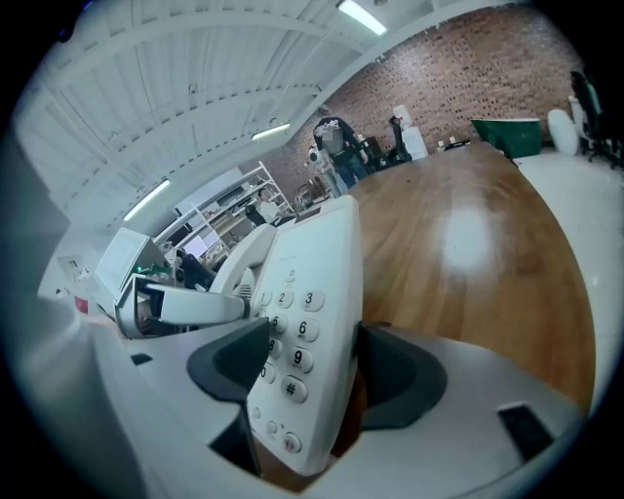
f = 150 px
Input: Is it point (396, 208) or point (402, 157) that's farther from the camera?
Output: Point (402, 157).
Input: Point (387, 127) is how far from the camera (cm)? Roughly is fine.
Output: About 239 centimetres.
Input: Estimate how far from the lens point (407, 198) is. Measure in cm. Roughly is fine.
Output: About 30 centimetres.
Input: Which is closer: point (379, 198), point (397, 124)?
Output: Point (379, 198).
